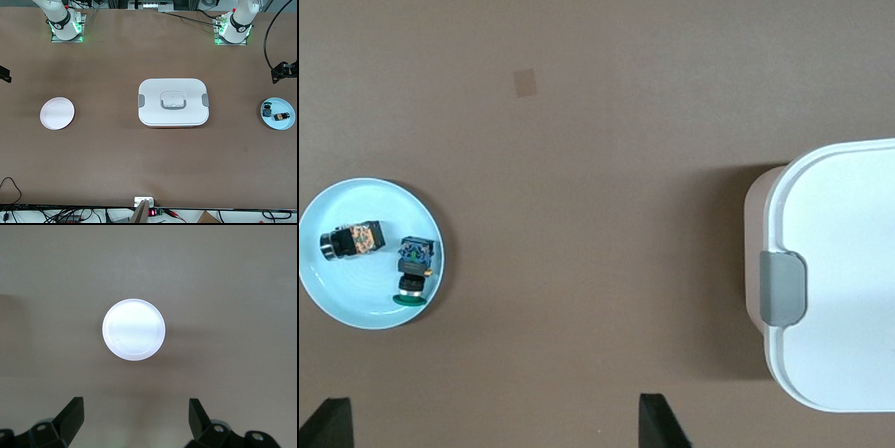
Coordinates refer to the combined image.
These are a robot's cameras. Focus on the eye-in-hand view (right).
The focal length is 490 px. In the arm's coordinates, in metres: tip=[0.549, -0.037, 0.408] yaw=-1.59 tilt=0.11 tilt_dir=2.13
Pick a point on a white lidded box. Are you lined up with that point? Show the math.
White lidded box: at (853, 279)
Going straight down, the gripper lands at: (552, 222)
Offset right in the image: about 0.261 m
Offset up in the image: about -0.028 m
Image right, in the arm's axes = (cos(yaw), sin(yaw)) = (cos(-1.59), sin(-1.59)) = (-0.019, -1.000)
Image up, in the arm's axes = (-sin(yaw), cos(yaw)) = (1.000, -0.019)
Move = offset right * image right + offset up * image up = 0.261 * (-0.019, -1.000) + (-0.028) * (1.000, -0.019) = (-0.033, -0.260) m
Goal = tip + move = (0.549, -0.037) + (-0.033, -0.260) = (0.516, -0.297) m
Length of the move = sqrt((-0.033)^2 + (-0.260)^2) = 0.262 m
Lined up (within 0.02 m)? 0.262 >= 0.02, so no
